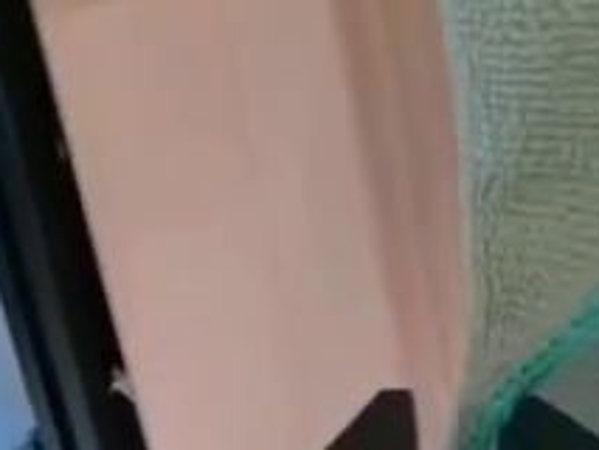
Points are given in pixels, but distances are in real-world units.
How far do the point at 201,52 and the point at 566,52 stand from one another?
0.225 feet

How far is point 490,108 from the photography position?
0.421 feet

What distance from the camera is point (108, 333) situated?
202mm

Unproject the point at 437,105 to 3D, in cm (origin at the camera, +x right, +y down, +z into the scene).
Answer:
(2.1, -1.8, 13.9)

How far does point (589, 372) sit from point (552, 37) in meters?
0.05

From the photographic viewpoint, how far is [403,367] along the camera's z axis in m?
0.15

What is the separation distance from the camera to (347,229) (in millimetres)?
155

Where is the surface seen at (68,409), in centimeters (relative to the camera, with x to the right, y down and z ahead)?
(-5.1, 4.1, 20.8)

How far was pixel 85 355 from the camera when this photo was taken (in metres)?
0.20

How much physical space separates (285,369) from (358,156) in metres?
0.04

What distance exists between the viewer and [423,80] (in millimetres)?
140

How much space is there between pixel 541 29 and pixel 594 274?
0.03m

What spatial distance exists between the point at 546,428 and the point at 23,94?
0.14m

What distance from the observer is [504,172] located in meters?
0.13

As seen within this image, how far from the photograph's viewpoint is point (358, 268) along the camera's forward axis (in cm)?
15.5

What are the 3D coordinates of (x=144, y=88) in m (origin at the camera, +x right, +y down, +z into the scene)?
(-0.028, -0.025, 0.174)

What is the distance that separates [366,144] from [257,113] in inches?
0.88

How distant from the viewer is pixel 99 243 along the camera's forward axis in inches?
7.58
